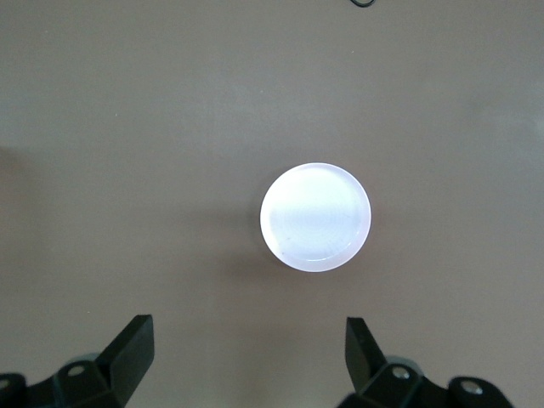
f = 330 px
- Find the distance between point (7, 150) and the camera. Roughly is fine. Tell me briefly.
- Roughly 54cm from the viewpoint.
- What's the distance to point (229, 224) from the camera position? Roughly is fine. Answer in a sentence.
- That's 56cm.
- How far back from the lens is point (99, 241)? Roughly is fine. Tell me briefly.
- 56cm.
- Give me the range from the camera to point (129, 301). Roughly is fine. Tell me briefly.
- Estimated at 58cm.
